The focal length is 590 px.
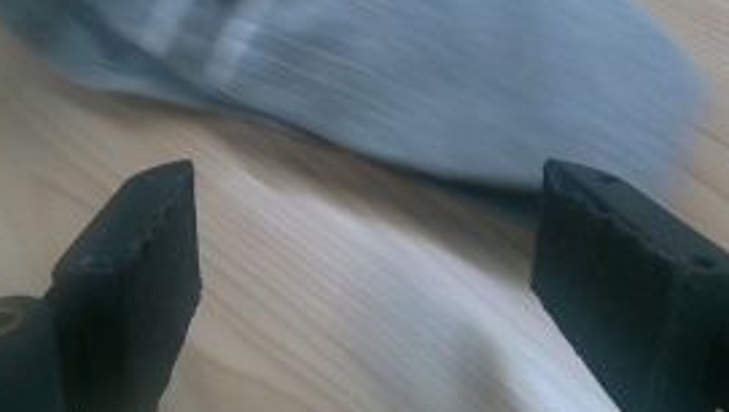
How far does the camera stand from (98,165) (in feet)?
0.545

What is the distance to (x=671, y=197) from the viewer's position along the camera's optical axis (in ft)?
0.487

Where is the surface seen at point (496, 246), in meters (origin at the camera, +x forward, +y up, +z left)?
(0.149, -0.010, -0.032)

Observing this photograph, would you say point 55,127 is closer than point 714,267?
No

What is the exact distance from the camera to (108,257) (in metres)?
0.069

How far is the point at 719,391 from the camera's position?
73 mm

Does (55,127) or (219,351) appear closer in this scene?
(219,351)

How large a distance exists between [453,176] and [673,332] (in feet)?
0.258

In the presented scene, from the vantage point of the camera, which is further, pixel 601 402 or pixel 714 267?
pixel 601 402

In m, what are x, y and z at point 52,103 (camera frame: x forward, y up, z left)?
(0.178, 0.033, 0.100)

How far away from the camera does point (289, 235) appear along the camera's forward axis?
0.504 feet

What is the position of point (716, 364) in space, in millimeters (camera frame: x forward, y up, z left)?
(73, -18, -41)

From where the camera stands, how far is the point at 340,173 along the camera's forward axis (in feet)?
0.530

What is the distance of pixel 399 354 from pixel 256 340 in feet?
0.111

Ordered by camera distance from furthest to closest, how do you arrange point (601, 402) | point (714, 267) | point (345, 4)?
point (345, 4) → point (601, 402) → point (714, 267)

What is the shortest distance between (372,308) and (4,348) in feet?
0.308

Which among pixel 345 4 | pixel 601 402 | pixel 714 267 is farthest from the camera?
pixel 345 4

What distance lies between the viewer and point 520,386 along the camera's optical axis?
0.135 metres

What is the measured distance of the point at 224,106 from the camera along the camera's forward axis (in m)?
0.171

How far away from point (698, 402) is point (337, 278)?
87mm

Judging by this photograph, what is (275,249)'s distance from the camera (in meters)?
0.152

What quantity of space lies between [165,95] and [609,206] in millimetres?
135
